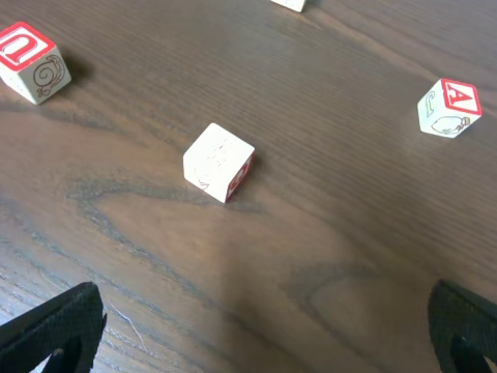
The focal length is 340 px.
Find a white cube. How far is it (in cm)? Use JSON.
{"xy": [20, 51], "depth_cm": 19.5}
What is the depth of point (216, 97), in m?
0.242
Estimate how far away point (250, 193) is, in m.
0.214
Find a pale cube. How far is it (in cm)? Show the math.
Location: (447, 108)
Edges: (444, 136), (455, 81)
Span in the image = √((455 − 444)² + (136 − 81)²) = 56 px
Real span ≈ 4.1 cm
Depth = focal length × real span ÷ span in the image = 340 × 4.1 ÷ 56 = 24.9 cm
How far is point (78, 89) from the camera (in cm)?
22.5
